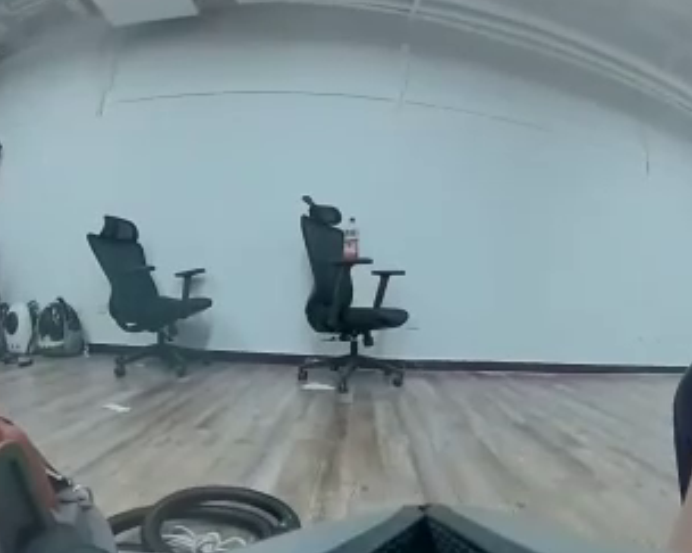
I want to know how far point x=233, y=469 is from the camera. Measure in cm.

89.7

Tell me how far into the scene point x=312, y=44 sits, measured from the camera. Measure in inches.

108.3

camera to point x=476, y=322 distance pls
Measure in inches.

99.1

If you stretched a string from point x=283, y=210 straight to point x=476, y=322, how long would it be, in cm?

169.8

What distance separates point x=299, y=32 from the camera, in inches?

108.8

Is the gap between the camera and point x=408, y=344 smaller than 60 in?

No.

